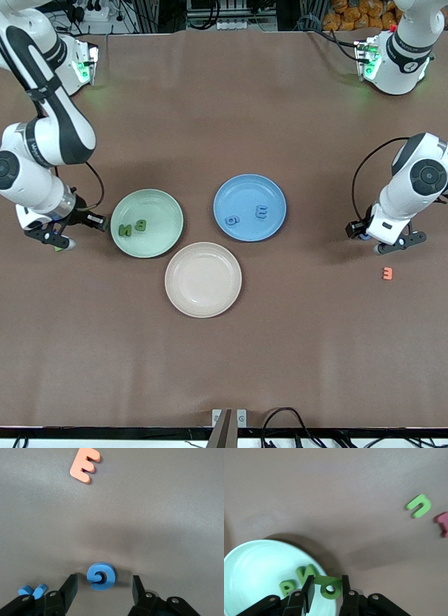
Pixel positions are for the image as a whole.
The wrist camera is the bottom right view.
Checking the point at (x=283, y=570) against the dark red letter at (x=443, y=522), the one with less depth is the dark red letter at (x=443, y=522).
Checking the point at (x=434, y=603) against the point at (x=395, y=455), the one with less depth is the point at (x=395, y=455).
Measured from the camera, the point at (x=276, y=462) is 0.192 m away.
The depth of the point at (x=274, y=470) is 0.195 m.
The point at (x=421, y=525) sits 0.184 m from the camera.
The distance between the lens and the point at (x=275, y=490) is 0.201 m.
